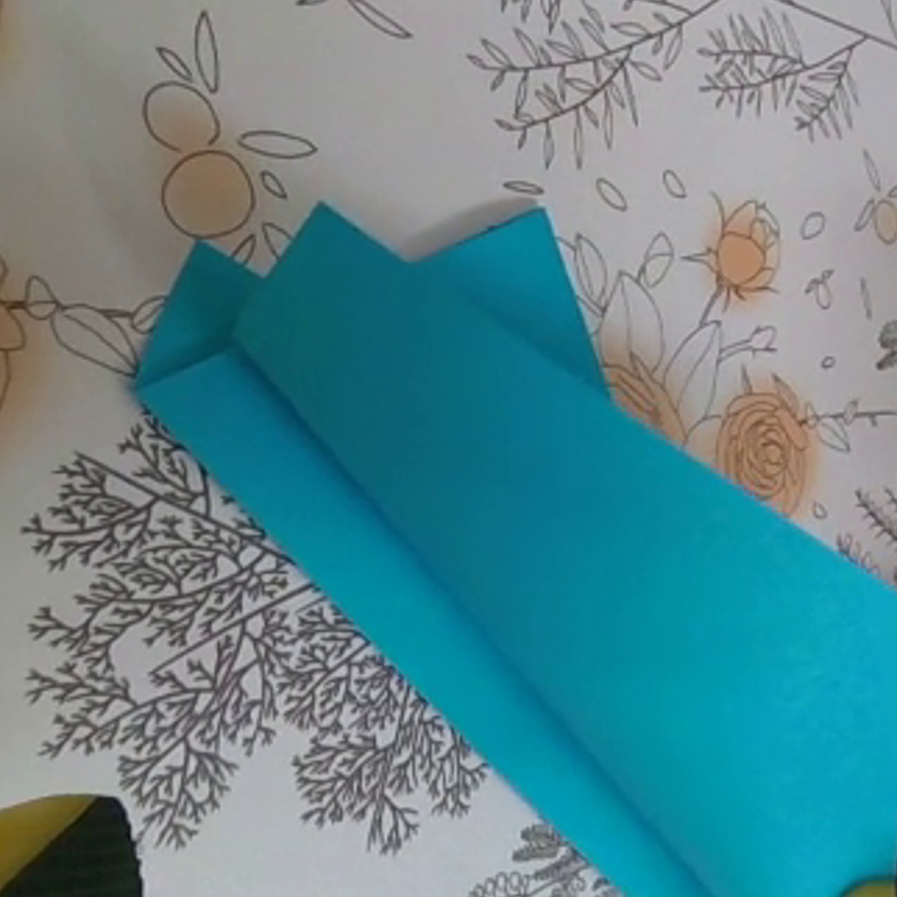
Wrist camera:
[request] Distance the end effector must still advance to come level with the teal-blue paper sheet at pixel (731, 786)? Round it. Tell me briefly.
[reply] 5 centimetres more.
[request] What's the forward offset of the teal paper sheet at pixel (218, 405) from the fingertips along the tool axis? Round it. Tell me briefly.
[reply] 6 centimetres ahead.
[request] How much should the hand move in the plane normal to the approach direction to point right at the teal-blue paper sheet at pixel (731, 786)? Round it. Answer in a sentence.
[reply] The gripper should go 3 centimetres to the right and 4 centimetres down.
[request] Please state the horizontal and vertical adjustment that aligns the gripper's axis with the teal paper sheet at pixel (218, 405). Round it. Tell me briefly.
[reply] It needs 4 centimetres to the left and 2 centimetres up.
